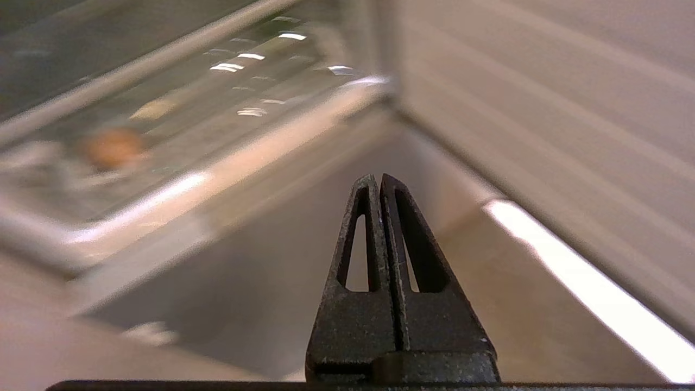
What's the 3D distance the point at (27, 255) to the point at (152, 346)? 24.3 cm
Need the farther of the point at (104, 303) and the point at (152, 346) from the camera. The point at (152, 346)
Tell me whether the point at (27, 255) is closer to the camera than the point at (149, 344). Yes
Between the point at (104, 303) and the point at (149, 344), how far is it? 14.3 cm
